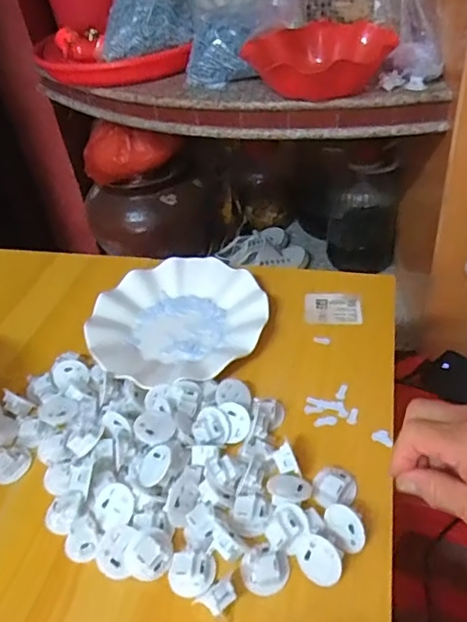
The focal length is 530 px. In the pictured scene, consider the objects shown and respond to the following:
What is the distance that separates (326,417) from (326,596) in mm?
142

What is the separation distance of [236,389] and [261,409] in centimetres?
3.4

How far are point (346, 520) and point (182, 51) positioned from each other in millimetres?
809

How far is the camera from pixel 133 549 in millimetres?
376

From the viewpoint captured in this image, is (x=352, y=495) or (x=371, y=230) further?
(x=371, y=230)

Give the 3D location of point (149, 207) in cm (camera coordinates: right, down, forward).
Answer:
(-19.0, -23.4, 119.1)

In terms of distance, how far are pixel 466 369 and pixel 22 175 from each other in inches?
43.40

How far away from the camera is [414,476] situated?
0.378 meters

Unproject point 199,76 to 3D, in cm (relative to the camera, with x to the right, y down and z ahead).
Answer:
(-5.7, -39.6, 87.8)

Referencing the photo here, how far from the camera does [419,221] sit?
129.2 centimetres

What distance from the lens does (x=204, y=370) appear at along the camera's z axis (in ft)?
1.679

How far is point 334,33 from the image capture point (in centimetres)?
86.5

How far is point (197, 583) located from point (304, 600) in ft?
0.237

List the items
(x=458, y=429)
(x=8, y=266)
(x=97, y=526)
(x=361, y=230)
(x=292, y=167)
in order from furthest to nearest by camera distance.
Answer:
1. (x=292, y=167)
2. (x=361, y=230)
3. (x=8, y=266)
4. (x=97, y=526)
5. (x=458, y=429)

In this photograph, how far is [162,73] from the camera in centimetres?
92.0

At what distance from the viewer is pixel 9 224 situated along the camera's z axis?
4.489 feet

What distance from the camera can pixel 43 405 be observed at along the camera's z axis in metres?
0.492

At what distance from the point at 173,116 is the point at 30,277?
1.235ft

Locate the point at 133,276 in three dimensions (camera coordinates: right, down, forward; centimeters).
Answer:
(-11.4, -4.0, 61.2)

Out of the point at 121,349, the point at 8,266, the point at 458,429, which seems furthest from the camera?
the point at 8,266

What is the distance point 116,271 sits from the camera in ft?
2.223

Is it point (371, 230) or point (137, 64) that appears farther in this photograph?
point (371, 230)

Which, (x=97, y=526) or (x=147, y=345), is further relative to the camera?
(x=147, y=345)
